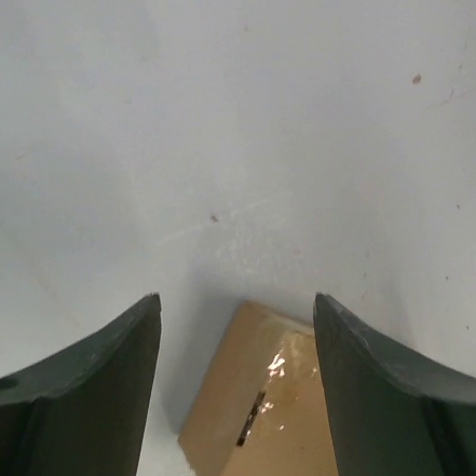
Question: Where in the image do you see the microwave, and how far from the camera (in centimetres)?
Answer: There isn't a microwave in this view.

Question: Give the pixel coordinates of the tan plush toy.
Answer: I can't find the tan plush toy in this picture.

